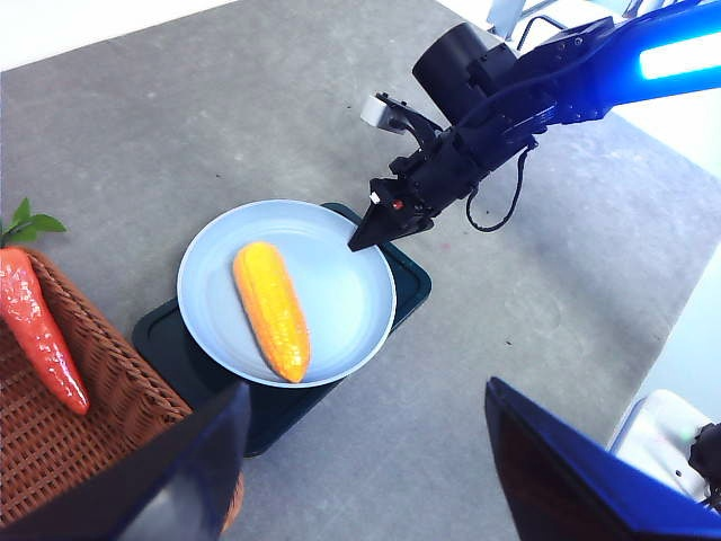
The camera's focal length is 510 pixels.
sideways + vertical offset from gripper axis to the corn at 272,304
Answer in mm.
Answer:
90 millimeters to the left, then 123 millimeters down.
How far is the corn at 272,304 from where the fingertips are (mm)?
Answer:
Approx. 359 millimeters.
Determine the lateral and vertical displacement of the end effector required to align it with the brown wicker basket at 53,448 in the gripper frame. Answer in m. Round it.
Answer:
0.24 meters to the left, then 0.19 meters down.
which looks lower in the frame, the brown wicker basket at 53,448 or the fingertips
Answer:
The brown wicker basket at 53,448.
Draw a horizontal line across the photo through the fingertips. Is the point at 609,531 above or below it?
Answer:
Below.
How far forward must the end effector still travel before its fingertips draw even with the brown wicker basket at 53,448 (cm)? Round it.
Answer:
Approx. 21 centimeters.
